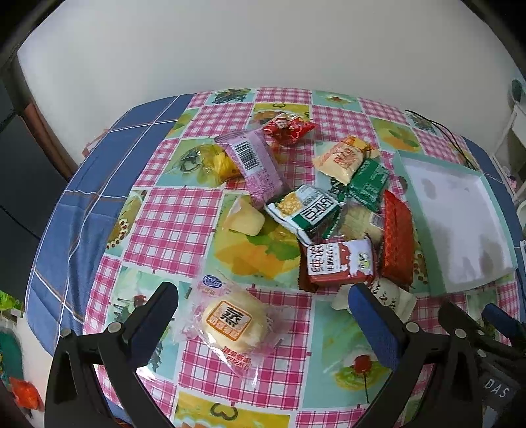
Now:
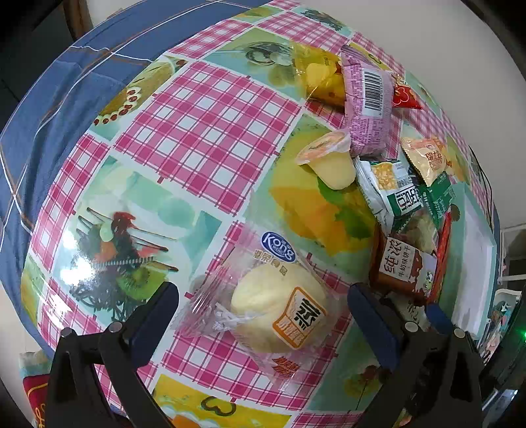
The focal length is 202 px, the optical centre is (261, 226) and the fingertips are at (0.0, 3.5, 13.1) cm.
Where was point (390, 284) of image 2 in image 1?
[326, 280]
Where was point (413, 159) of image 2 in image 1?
[327, 171]
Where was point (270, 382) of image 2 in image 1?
[256, 385]
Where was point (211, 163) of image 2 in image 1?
[178, 252]
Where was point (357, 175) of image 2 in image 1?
[269, 216]
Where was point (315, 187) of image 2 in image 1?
[245, 239]
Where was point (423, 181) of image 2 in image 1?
[342, 183]
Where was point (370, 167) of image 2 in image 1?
[275, 205]
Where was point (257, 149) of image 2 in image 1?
[201, 233]
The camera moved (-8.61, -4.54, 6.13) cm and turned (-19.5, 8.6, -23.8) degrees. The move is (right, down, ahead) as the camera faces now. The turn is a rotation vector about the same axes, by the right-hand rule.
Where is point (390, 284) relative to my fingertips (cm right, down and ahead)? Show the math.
Match in image 1: (326, 280)
Lens distortion: too large to triangulate
Depth ≈ 13.6 cm
Right of the camera ≈ 10.5 cm
Down from the camera ≈ 4.7 cm
From the fingertips = (right, down, depth) − fingertips = (10.5, 4.7, 13.6) − (0.0, 3.5, 13.1) = (10.5, 1.2, 0.5) cm
Would closing now pinch that exact spot? no
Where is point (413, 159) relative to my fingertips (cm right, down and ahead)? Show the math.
Match in image 1: (327, 171)
Lens distortion: too large to triangulate
Depth ≈ 18.0 cm
Right of the camera ≈ 17.9 cm
Down from the camera ≈ -7.8 cm
From the fingertips = (right, down, depth) − fingertips = (17.9, -7.8, 18.0) − (0.0, 3.5, 13.1) = (17.9, -11.3, 4.9) cm
Would closing now pinch that exact spot? no
